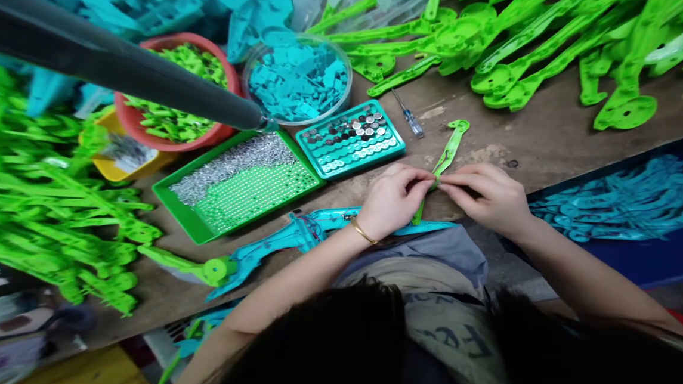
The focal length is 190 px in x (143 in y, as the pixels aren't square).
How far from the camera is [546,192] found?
0.448 meters

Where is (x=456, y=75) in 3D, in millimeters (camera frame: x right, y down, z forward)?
(157, -212, 231)

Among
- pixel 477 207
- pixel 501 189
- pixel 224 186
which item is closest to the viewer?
pixel 501 189

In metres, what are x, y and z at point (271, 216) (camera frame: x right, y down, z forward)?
(-0.112, 0.054, 0.355)

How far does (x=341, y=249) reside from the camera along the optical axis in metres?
0.211

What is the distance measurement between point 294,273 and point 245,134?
10.58 inches

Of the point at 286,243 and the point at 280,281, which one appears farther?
the point at 286,243

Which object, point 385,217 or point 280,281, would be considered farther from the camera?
point 280,281

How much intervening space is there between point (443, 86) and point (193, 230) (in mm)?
490

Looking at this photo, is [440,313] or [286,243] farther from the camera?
[286,243]

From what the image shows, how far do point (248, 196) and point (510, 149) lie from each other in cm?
41.3

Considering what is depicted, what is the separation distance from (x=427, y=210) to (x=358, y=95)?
0.249m

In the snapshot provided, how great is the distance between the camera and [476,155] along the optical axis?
0.229 meters

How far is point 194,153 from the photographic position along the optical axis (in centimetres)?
38.4

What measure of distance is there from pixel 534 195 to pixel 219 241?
2.723 ft

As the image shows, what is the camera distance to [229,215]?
1.241ft

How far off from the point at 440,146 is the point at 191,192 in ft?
1.387

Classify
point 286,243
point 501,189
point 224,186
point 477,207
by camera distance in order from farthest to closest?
1. point 224,186
2. point 286,243
3. point 477,207
4. point 501,189

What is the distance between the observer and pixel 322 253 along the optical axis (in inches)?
8.93

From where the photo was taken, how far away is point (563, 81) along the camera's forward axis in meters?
0.183

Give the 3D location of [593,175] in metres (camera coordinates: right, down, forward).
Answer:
(0.722, -0.065, 0.391)

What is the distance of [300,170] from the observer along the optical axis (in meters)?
0.320

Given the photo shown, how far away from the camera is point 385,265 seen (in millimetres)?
342
